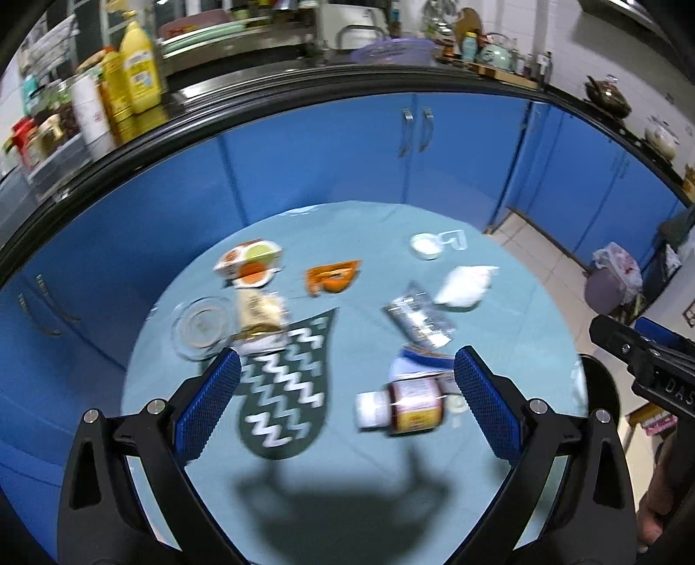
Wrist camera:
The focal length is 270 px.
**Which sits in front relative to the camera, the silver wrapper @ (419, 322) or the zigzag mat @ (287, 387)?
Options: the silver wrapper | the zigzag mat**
the zigzag mat

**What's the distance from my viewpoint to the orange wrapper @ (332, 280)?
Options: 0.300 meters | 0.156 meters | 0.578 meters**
0.300 meters

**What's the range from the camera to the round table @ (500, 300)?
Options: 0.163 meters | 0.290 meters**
0.290 meters

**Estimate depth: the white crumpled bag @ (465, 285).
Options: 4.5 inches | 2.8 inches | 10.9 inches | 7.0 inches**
10.9 inches

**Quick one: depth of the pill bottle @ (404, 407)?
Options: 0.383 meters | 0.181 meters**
0.181 meters

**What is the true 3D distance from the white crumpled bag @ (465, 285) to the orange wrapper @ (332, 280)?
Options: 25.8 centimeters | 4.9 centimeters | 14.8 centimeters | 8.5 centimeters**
14.8 centimeters

